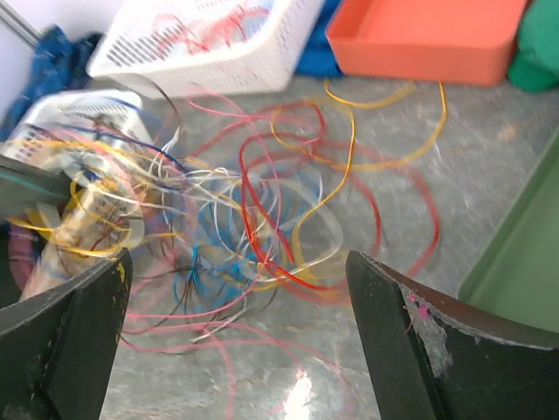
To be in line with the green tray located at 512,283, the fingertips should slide 21 centimetres right.
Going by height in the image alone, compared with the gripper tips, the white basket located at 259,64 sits higher.
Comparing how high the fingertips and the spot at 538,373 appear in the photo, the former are higher.
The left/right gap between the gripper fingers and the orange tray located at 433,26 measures 23 centimetres right.
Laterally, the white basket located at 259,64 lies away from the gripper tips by 2 centimetres right.
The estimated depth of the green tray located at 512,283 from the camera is 30 centimetres.
